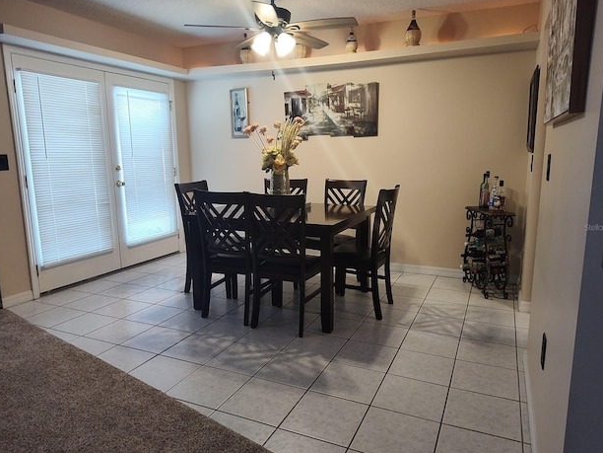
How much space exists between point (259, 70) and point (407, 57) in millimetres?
1650

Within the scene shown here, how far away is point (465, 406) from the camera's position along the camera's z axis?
2.00 meters

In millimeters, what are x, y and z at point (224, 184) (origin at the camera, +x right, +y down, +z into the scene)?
(-1009, -553, 5240)

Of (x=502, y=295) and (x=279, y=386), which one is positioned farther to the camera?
(x=502, y=295)

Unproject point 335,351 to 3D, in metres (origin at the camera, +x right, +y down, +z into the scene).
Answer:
(0.22, 0.81, 2.57)

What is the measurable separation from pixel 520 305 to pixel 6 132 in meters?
4.45

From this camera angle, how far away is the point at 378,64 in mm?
4129

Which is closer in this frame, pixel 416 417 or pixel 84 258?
pixel 416 417

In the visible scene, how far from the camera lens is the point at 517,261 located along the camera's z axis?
3.81 metres

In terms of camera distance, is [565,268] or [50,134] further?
[50,134]

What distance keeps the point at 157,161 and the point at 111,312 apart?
2.20 m

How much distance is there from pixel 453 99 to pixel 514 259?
1.66 meters

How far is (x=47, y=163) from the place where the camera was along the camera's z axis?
12.0ft

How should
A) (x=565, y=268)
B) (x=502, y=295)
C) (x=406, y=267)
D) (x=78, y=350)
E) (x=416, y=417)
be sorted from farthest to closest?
1. (x=406, y=267)
2. (x=502, y=295)
3. (x=78, y=350)
4. (x=416, y=417)
5. (x=565, y=268)

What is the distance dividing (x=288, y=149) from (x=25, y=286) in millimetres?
2646

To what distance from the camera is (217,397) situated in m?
2.12

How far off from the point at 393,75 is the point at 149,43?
286 cm

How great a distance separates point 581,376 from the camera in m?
0.99

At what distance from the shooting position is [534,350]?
6.65 ft

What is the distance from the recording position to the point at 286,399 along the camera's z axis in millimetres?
2092

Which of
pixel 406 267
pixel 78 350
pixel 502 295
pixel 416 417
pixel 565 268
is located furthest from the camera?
pixel 406 267

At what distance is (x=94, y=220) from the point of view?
4.14 m

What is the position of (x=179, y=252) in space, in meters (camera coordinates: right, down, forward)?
(-1.60, 0.34, 5.30)
